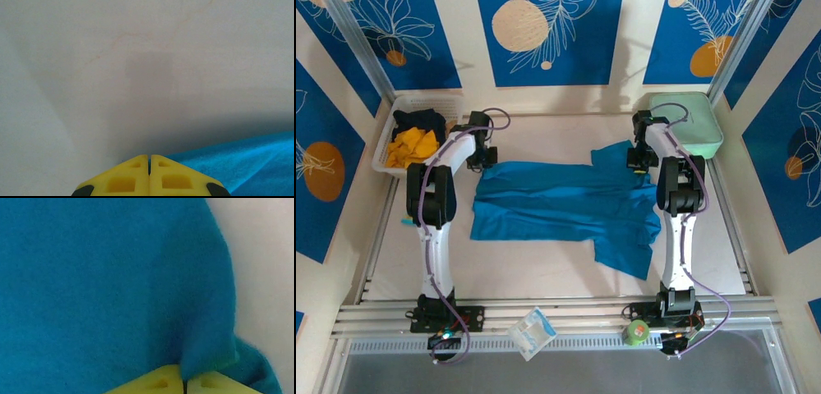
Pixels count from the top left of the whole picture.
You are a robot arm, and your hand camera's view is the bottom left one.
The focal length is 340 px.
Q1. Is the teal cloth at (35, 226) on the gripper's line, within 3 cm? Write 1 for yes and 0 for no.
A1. 0

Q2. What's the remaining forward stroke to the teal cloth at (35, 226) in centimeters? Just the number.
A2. 2.0

